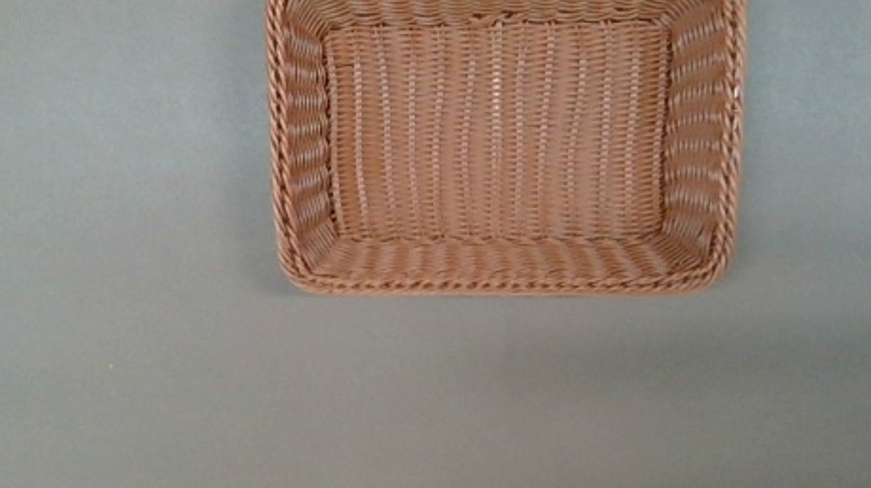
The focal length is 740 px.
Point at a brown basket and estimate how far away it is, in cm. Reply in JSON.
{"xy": [498, 123], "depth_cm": 59.2}
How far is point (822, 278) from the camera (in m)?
0.610
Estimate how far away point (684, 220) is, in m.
0.577
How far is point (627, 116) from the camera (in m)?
0.587
